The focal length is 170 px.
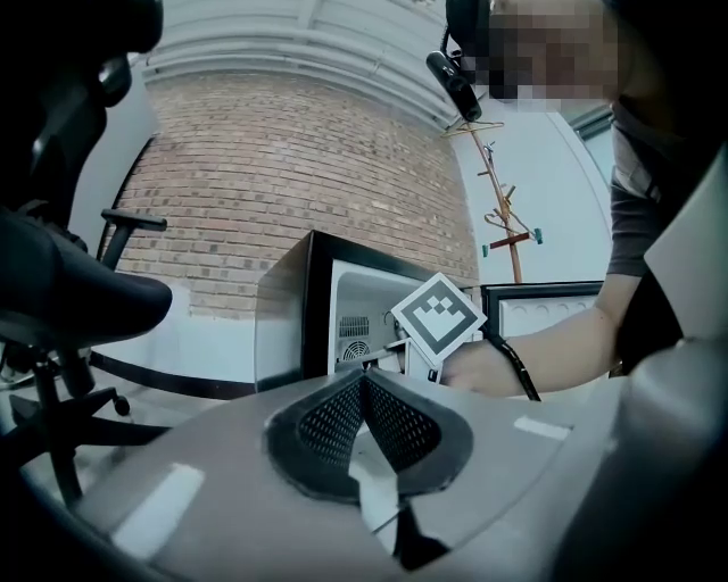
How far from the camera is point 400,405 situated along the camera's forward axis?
72 mm

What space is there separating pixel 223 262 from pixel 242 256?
94 millimetres

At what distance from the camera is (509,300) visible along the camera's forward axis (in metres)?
0.320

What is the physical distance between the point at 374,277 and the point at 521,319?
380mm

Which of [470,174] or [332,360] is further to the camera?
[470,174]

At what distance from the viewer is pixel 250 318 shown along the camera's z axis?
673mm

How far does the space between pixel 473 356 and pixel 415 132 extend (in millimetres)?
2010

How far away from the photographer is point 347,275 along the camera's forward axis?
0.519 ft

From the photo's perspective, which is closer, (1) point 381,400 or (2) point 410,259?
(1) point 381,400

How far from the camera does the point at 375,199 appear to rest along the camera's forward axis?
1000 mm

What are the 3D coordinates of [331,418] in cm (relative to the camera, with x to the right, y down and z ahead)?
(-1.6, 6.5, 7.3)

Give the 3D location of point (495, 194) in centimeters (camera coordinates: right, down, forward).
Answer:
(117.2, -82.3, 119.1)

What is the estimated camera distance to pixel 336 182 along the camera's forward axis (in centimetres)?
90.8

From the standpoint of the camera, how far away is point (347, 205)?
0.920 metres

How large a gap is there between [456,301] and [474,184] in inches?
74.67

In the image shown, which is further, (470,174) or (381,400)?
(470,174)

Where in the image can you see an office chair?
[57, 306]

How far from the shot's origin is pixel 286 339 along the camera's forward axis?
0.152m
